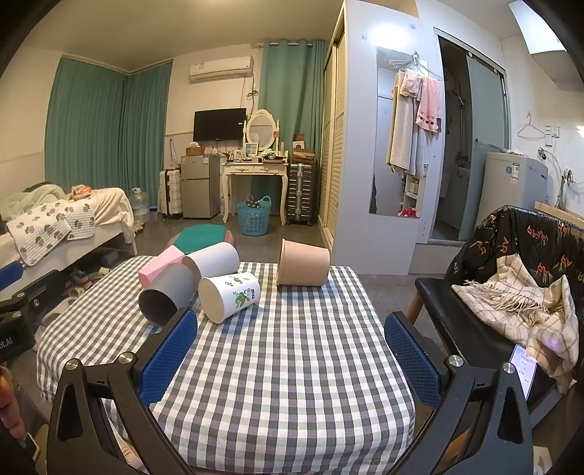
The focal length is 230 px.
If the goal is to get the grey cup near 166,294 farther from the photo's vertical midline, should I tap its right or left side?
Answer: Right.
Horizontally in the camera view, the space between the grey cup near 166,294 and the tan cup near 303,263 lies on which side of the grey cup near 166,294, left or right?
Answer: Right.
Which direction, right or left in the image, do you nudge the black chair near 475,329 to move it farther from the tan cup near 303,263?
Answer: Right.
